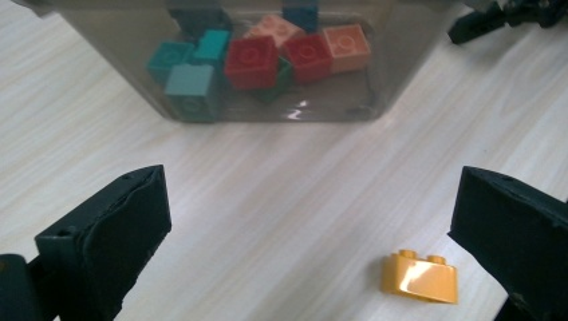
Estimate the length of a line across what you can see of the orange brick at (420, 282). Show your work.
True size ≈ 2.1 cm
Endpoints: (417, 299), (425, 259)
Apparent size = sqrt((425 - 417)^2 + (299 - 259)^2) = 41 px
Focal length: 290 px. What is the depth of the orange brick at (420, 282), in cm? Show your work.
Depth = focal length * true size / apparent size = 290 * 2.1 / 41 = 14.9 cm
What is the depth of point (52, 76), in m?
0.267
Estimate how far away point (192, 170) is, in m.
0.221
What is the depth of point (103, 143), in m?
0.234
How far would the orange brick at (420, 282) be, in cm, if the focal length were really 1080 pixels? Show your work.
Depth = focal length * true size / apparent size = 1080 * 2.1 / 41 = 55.3 cm
